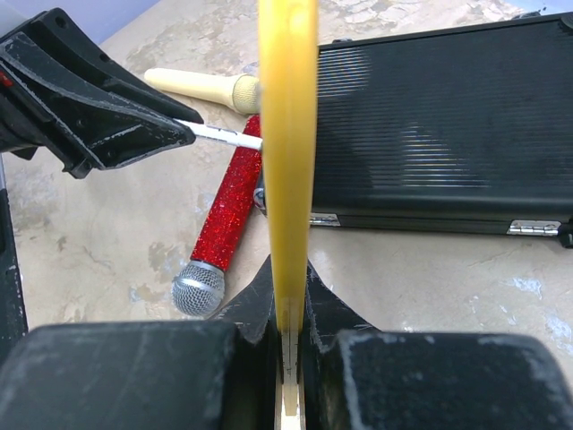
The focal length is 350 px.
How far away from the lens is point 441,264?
1.010 ft

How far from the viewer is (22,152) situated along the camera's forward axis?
0.29 meters

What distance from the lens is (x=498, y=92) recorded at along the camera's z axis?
0.975ft

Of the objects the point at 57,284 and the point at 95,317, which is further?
the point at 57,284

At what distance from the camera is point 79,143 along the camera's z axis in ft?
0.83

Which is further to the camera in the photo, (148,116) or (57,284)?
(57,284)

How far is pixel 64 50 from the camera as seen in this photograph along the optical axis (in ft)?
0.77

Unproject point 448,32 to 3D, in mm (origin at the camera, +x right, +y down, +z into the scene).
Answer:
(154, -186, 344)

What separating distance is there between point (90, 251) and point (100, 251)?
1.6 cm

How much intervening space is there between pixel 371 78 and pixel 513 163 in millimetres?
156

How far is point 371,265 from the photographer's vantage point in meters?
0.33

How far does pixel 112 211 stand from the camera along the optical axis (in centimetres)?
46.7

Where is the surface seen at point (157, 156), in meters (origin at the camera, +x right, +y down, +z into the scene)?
(-0.190, -0.089, 0.488)

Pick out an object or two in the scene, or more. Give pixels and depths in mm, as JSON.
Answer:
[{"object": "black ribbed case", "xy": [439, 134], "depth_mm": 296}]

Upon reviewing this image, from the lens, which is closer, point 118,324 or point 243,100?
point 118,324

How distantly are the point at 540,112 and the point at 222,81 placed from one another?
1.136 feet

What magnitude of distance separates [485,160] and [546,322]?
132 mm

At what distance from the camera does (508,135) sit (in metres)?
0.28
